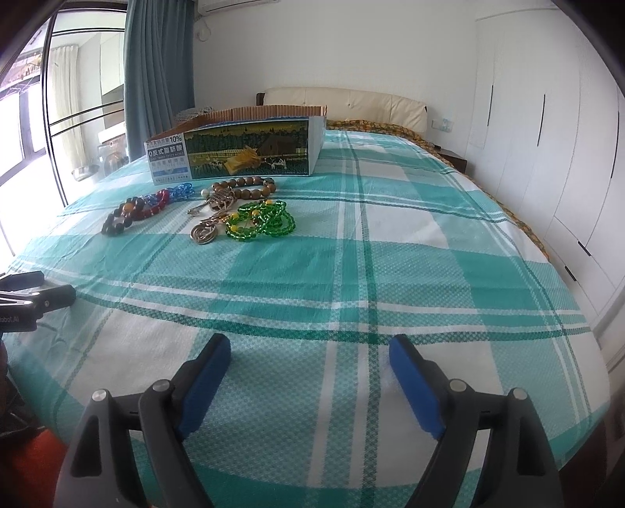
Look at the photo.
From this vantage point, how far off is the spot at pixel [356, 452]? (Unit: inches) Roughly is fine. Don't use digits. three inches
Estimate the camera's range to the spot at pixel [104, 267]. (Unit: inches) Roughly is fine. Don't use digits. seven inches
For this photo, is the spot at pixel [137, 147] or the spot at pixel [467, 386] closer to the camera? the spot at pixel [467, 386]
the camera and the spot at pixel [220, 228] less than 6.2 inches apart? no
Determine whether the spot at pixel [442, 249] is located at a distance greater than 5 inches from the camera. yes
